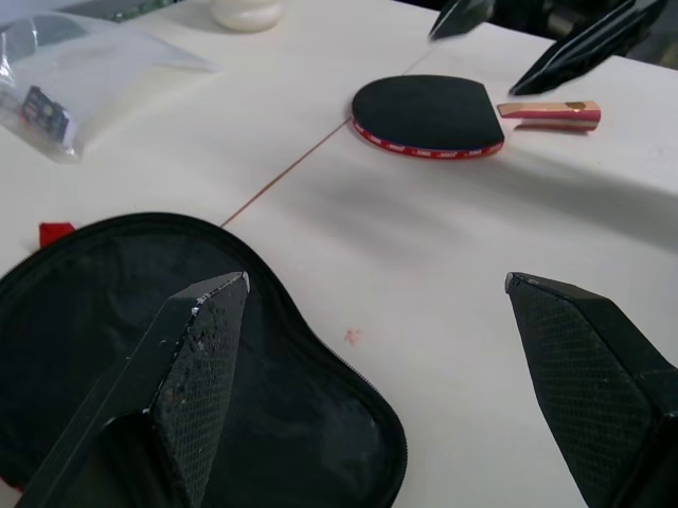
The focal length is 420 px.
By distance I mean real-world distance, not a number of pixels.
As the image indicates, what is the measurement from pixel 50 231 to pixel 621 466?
328 mm

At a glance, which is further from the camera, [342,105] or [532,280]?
[342,105]

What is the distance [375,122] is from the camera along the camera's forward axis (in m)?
0.40

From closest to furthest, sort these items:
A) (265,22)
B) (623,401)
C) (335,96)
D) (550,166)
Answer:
(623,401), (550,166), (335,96), (265,22)

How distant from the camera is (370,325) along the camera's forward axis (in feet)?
0.85

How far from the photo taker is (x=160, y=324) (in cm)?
7.1

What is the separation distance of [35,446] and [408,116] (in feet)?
1.25

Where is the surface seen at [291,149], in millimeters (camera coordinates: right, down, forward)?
(-43, -98, 380)

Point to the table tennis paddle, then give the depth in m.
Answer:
(430,114), 0.416 m

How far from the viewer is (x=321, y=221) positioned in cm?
31.6

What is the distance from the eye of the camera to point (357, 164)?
1.211 feet

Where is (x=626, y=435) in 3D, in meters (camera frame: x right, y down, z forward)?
(0.042, 0.026, 0.061)

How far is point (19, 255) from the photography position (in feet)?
0.92

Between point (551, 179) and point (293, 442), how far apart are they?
311 mm

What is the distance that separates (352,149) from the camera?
0.39 meters

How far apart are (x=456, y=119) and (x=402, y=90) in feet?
0.24

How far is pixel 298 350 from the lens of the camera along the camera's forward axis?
24.0cm

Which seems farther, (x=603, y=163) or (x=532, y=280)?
(x=603, y=163)
